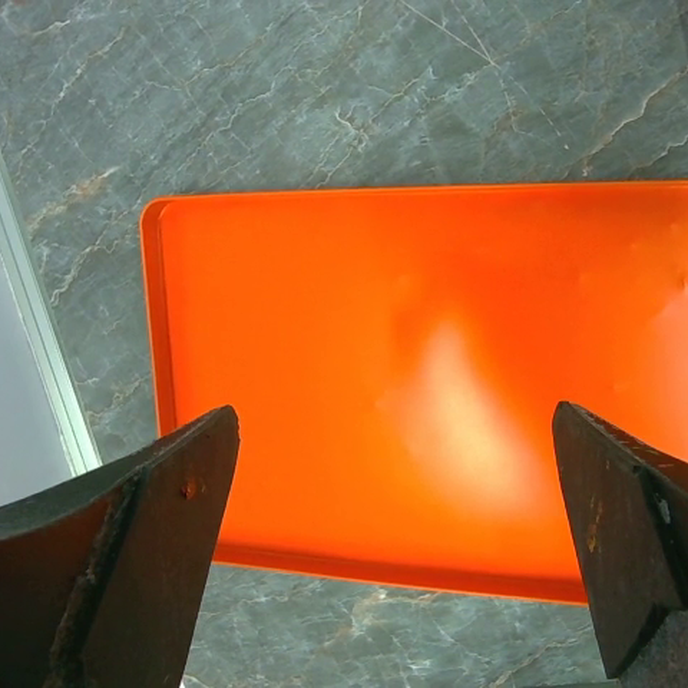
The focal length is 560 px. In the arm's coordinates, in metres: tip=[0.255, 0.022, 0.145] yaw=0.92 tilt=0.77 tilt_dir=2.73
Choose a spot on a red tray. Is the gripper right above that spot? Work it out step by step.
Red tray: at (394, 337)
Spot straight below the gripper: (460, 348)
Gap right in the picture ≈ -0.033 m
Gap up in the picture ≈ 0.005 m
Picture right, in the arm's axes = (cos(yaw), sin(yaw)) = (cos(0.92), sin(0.92)) = (0.606, 0.796)
Picture up, in the arm's axes = (-sin(yaw), cos(yaw)) = (-0.796, 0.606)
Move = gap right × picture right + gap up × picture up = -0.033 × (0.606, 0.796) + 0.005 × (-0.796, 0.606) = (-0.024, -0.023) m
Goal = tip + move = (0.255, 0.022) + (-0.024, -0.023) = (0.231, -0.001) m
Length of the move = √((-0.024)² + (-0.023)²) = 0.033 m
Lined up (within 0.02 m)? 0.033 ≥ 0.02, so no
